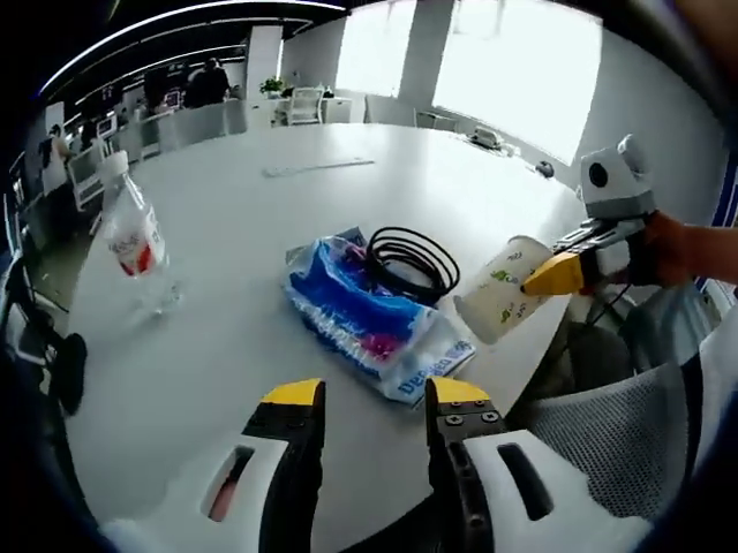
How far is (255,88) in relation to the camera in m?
3.671

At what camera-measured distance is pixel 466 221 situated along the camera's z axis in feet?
1.453

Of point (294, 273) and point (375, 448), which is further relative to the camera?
point (294, 273)

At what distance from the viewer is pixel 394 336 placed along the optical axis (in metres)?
0.199

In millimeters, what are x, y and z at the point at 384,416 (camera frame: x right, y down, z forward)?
(6, 115, 173)

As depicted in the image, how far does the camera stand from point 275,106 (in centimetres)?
253.9

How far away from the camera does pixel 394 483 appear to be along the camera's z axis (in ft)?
0.432

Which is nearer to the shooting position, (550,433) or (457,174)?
(550,433)

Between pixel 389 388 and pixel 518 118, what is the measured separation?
2732 mm

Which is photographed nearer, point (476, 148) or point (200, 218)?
point (200, 218)

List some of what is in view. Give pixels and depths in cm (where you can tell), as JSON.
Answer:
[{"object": "grey mesh chair", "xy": [617, 426]}, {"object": "white table", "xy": [231, 219], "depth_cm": 32.9}, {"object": "clear water bottle", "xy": [132, 236]}, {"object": "thin ruler-like strip", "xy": [319, 166], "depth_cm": 53.1}, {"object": "blue plastic packet", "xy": [368, 318], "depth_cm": 20.7}]

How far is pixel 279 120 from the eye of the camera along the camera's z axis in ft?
8.898

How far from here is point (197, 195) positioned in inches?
14.69

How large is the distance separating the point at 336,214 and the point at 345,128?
0.805 metres

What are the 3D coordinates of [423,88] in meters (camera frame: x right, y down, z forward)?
(0.583, -2.308, 2.331)

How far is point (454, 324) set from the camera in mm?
256

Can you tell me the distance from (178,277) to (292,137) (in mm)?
699

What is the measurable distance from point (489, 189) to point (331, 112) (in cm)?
315.1
